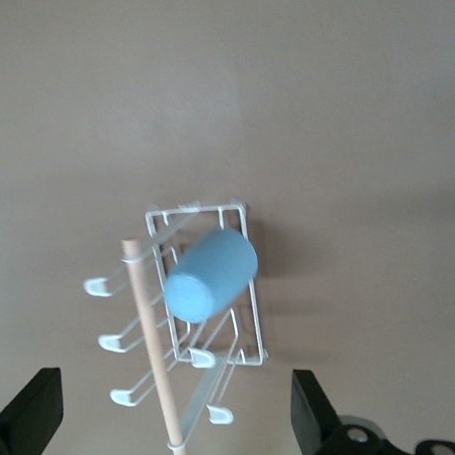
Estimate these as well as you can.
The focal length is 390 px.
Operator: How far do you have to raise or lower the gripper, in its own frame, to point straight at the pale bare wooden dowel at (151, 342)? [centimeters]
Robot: Go 5.0 cm down.
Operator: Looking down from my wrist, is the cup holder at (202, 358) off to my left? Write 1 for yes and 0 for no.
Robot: 0
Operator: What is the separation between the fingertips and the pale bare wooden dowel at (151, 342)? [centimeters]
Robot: I'd put it at 21.9 cm.
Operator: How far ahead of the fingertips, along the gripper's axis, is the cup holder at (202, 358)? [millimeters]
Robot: 218 mm more.
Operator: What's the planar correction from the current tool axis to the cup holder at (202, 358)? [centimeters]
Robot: It's 1.1 cm right and 6.9 cm down.
